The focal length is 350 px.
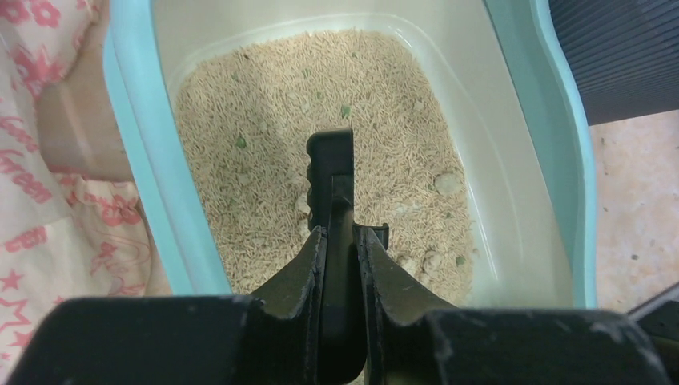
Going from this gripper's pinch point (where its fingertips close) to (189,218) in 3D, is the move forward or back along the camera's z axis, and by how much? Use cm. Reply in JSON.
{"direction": "forward", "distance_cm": 2.0}

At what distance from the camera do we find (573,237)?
0.288m

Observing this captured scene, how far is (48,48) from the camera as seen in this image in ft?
0.850

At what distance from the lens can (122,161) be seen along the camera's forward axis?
0.995 feet

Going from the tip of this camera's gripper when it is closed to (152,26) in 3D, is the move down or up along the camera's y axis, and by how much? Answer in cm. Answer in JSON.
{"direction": "up", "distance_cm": 9.6}

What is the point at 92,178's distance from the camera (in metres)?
0.295

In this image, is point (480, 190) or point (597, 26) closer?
point (597, 26)

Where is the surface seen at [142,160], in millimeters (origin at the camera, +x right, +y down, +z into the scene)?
(-131, -21, 221)

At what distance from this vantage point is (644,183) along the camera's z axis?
48.8 centimetres

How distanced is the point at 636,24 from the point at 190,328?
0.313 metres

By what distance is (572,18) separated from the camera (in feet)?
0.851

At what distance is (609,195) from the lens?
46.7 cm

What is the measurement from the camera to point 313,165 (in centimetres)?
19.6

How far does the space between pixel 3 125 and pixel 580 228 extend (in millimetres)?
405

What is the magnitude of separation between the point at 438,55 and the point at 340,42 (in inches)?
4.28

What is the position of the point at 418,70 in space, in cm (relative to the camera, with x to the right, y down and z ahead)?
(8.2, -13.7, 38.8)

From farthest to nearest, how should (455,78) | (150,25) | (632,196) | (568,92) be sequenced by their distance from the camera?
1. (632,196)
2. (455,78)
3. (568,92)
4. (150,25)

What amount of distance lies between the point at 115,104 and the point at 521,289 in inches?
16.28

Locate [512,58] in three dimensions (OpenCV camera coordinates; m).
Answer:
(0.146, -0.116, 0.299)

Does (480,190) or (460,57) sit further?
(480,190)

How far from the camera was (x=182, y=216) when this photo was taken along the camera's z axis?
169 mm

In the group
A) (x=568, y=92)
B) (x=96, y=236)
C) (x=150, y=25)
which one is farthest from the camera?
(x=96, y=236)

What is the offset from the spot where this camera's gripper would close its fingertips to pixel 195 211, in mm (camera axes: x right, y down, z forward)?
(-74, -10, 21)

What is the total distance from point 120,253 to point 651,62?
43.4 centimetres

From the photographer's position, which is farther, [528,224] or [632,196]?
[632,196]

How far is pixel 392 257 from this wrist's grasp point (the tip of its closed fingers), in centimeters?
22.2

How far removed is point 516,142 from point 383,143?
0.425ft
